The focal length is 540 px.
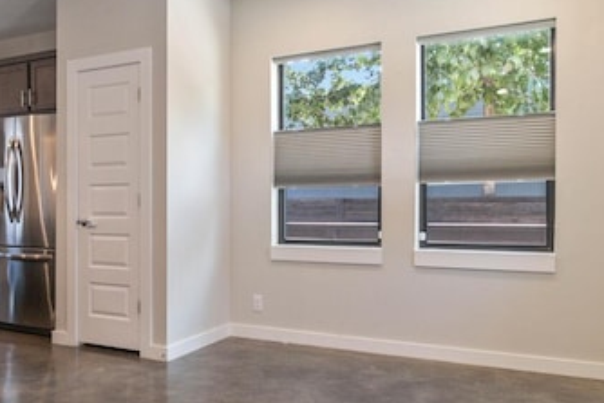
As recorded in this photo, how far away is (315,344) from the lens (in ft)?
14.1

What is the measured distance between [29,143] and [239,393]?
285cm

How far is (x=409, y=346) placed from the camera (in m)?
4.01

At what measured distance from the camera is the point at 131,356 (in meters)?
3.92

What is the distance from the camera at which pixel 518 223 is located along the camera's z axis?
12.6ft

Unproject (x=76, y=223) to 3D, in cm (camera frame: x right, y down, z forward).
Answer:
(-181, 18, 421)

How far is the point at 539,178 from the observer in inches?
147

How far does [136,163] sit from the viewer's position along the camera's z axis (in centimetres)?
401

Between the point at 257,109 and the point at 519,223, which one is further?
the point at 257,109

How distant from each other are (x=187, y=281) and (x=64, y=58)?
205 cm

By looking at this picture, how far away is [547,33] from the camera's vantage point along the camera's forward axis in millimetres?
3823

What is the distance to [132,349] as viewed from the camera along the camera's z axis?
3979 mm

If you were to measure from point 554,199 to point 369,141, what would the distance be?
4.42ft

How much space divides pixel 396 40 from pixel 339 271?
1.81 metres

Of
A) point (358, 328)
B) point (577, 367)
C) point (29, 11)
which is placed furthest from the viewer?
point (29, 11)

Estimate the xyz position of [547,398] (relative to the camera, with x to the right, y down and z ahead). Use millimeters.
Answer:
(1407, 1145, 3145)

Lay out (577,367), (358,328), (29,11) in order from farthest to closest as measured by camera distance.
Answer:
(29,11), (358,328), (577,367)

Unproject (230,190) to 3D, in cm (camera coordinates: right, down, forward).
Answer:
(-63, -9, 465)

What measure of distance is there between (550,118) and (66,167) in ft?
11.8

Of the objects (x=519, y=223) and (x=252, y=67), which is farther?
(x=252, y=67)

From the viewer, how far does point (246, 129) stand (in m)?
4.62

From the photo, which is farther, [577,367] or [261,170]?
[261,170]

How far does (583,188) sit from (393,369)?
1.71 meters
